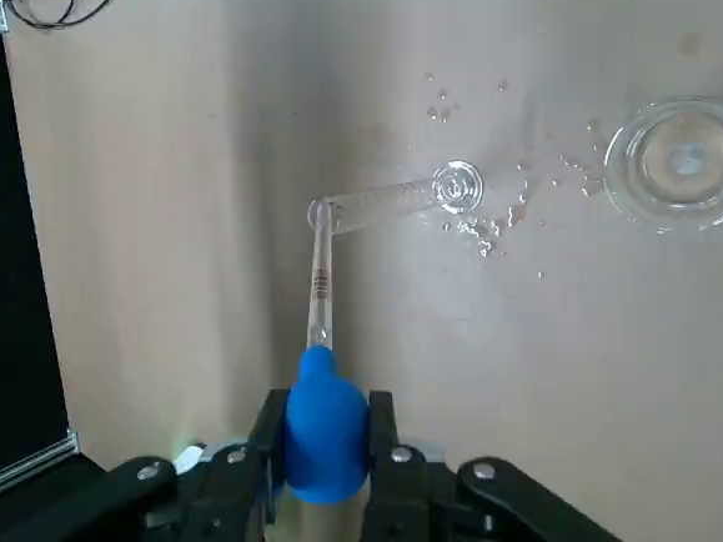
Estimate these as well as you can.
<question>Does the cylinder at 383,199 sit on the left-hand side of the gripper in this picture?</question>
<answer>No</answer>
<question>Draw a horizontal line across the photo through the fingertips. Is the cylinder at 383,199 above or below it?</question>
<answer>Above</answer>
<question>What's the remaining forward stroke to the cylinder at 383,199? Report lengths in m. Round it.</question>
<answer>About 0.27 m</answer>
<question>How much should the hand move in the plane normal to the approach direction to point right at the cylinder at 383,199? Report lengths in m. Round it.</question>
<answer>Right by 0.03 m, then up by 0.06 m</answer>
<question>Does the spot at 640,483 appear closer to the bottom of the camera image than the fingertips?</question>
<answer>Yes</answer>
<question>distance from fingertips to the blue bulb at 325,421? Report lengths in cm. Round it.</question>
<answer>About 3 cm</answer>
